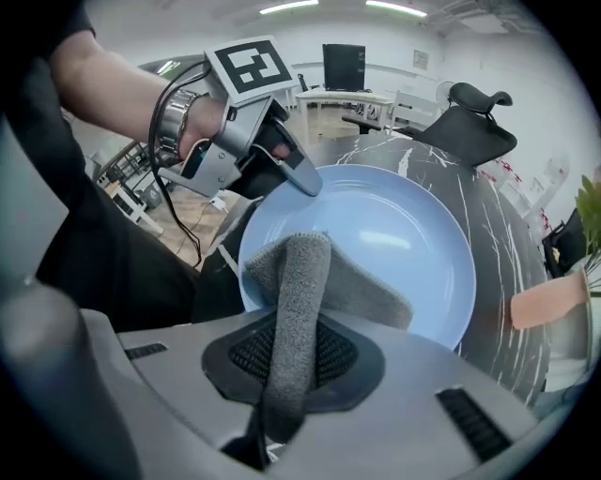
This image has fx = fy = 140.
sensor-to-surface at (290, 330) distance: 7 cm
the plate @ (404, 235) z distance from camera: 16 cm
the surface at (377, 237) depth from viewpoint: 16 cm
